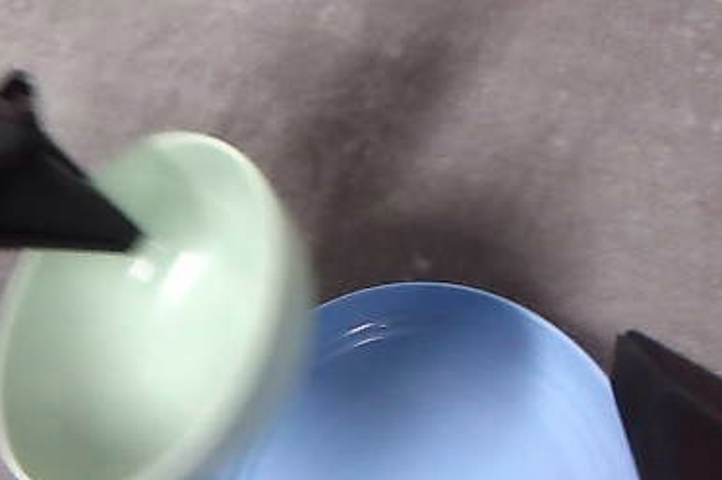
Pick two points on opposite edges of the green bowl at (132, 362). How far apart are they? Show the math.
Physical size ≈ 13.1 cm
Edges: (9, 467), (276, 200)
Apparent size = √((276 - 9)² + (467 - 200)²) = 378 px
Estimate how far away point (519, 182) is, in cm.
42.9
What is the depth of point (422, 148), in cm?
46.9
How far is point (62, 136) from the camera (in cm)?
61.8
